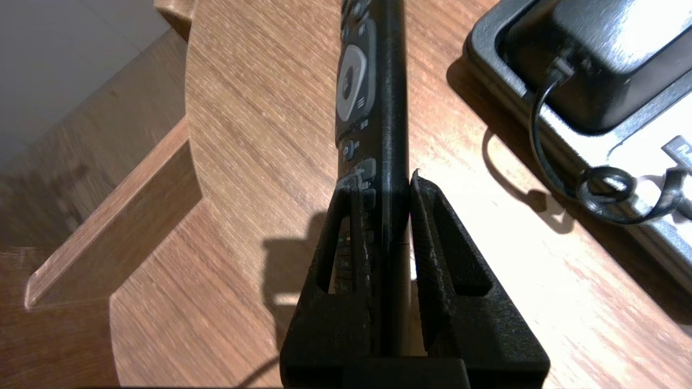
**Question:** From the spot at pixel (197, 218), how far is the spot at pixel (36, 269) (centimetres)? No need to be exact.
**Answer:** 10 centimetres

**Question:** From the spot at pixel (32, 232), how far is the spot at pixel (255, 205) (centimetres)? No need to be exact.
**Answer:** 95 centimetres

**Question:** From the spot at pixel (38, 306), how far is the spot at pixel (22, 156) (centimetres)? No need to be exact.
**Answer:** 91 centimetres

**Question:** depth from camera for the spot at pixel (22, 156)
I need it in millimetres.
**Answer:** 870 millimetres

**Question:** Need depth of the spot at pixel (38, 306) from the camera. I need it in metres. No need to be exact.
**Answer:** 0.22 metres

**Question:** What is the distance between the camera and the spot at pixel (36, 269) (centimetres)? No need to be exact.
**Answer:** 22 centimetres

